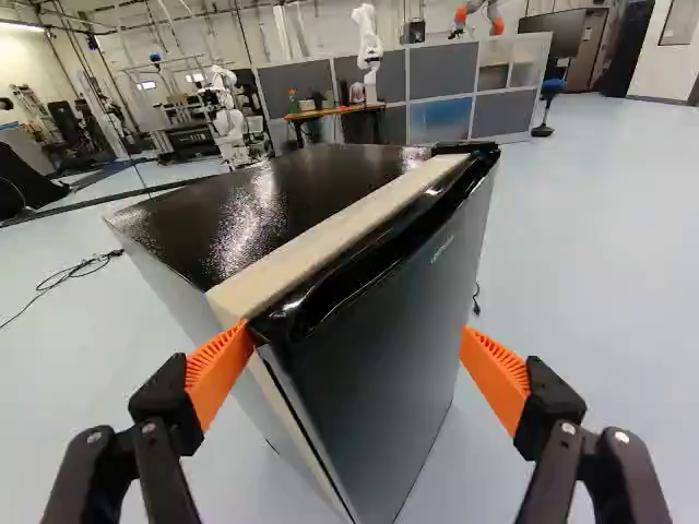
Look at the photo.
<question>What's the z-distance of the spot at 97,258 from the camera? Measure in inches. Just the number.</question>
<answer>80.9</answer>
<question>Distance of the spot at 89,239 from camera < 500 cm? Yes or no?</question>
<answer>yes</answer>
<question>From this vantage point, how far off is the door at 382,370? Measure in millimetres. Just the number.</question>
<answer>298</answer>
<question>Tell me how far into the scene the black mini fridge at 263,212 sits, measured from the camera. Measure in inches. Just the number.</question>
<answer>12.3</answer>
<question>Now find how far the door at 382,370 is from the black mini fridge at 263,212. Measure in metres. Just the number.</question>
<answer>0.235</answer>
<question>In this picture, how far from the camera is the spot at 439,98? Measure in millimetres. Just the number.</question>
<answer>3196</answer>
